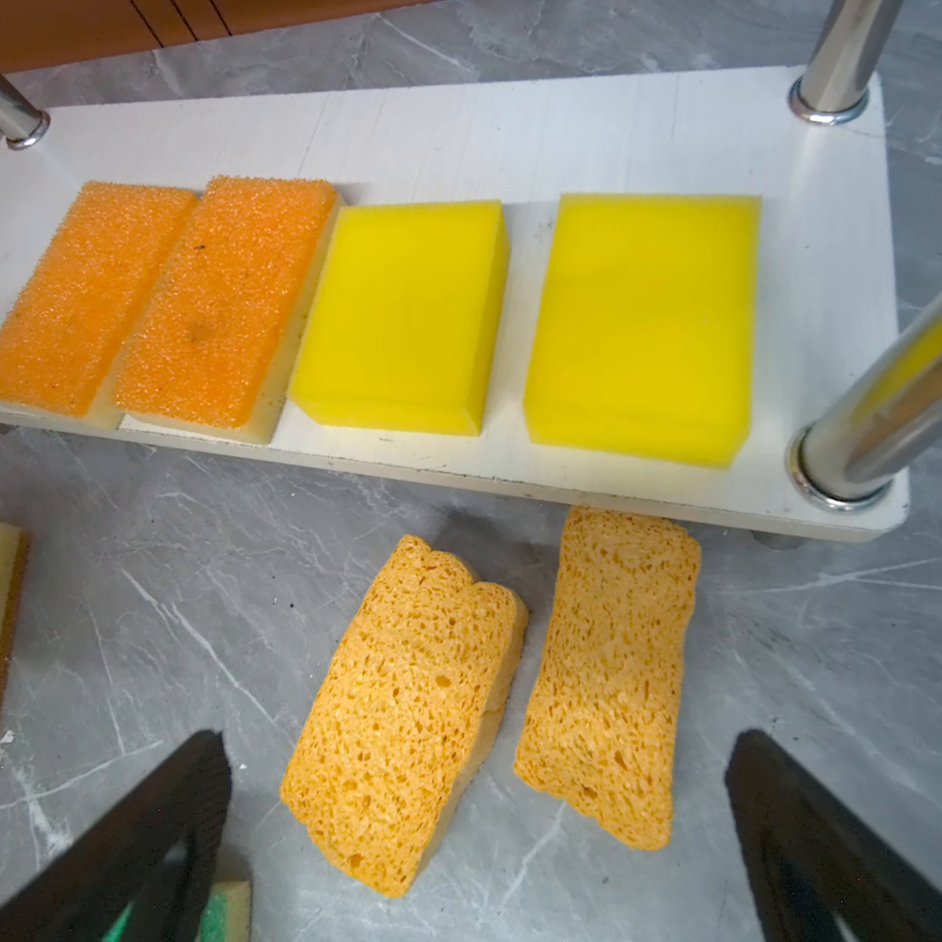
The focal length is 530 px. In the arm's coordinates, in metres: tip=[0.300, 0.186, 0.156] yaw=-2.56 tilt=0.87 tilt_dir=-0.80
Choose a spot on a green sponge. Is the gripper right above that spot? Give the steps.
Green sponge: at (226, 911)
Where the gripper would land: (546, 718)
Gap right in the image ~ -0.133 m
Gap up in the image ~ -0.067 m
Image right, in the arm's axes = (cos(yaw), sin(yaw)) = (cos(-2.56), sin(-2.56)) = (-0.836, -0.549)
Image up, in the arm's axes = (-sin(yaw), cos(yaw)) = (0.549, -0.836)
Move = gap right * image right + gap up * image up = -0.133 * (-0.836, -0.549) + (-0.067) * (0.549, -0.836) = (0.074, 0.129) m
New position = tip + move = (0.300, 0.186) + (0.074, 0.129) = (0.374, 0.315) m
Length of the move = sqrt(0.074**2 + 0.129**2) = 0.149 m
Lined up (within 0.02 m)? 0.149 >= 0.02, so no
